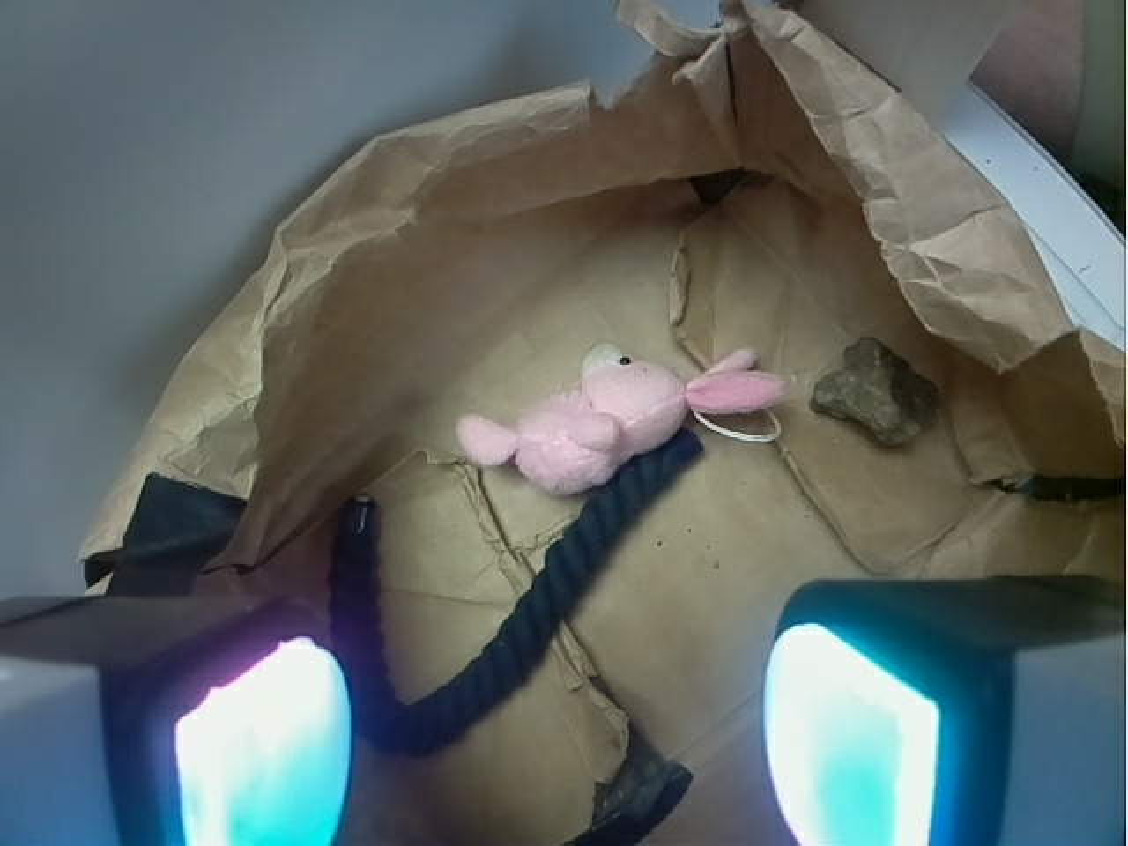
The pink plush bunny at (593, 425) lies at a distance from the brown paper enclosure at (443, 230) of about 3.3 inches.
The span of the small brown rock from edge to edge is 1.4 inches.
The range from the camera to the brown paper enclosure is 7.7 inches.
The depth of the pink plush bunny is 7.4 inches.
